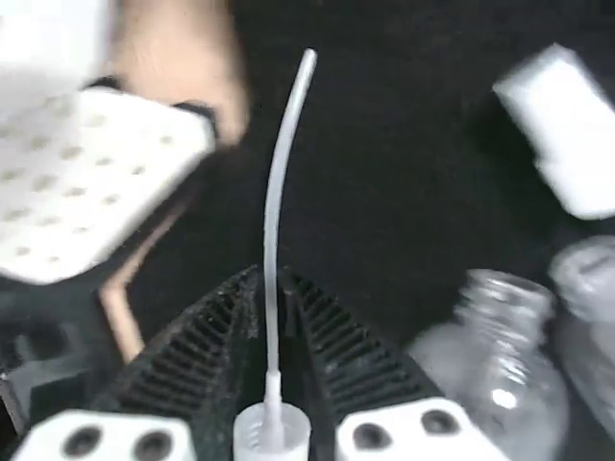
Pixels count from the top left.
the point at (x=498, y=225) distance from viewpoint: 129 millimetres
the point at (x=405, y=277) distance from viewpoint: 133 millimetres
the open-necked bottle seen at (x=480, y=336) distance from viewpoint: 115 millimetres
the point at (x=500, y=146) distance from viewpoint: 125 millimetres
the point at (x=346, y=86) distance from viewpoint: 124 millimetres
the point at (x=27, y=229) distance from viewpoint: 116 millimetres
